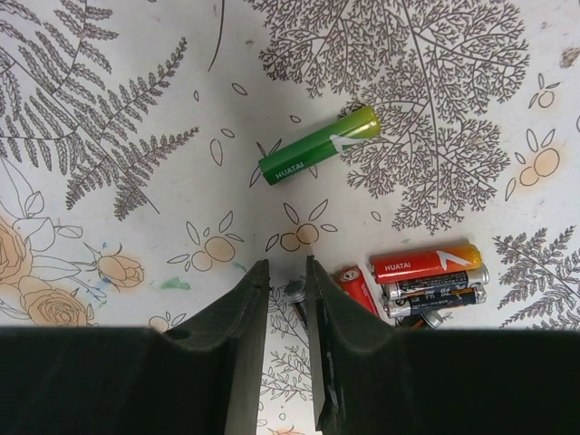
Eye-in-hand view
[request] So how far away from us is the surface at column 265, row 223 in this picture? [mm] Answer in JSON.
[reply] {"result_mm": 142}
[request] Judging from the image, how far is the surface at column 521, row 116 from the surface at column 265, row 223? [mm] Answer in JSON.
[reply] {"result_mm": 102}
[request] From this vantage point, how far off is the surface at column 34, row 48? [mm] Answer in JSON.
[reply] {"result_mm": 112}
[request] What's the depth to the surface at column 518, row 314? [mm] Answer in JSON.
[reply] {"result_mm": 169}
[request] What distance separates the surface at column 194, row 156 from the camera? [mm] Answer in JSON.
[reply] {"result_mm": 129}
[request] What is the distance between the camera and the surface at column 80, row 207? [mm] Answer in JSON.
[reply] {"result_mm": 137}
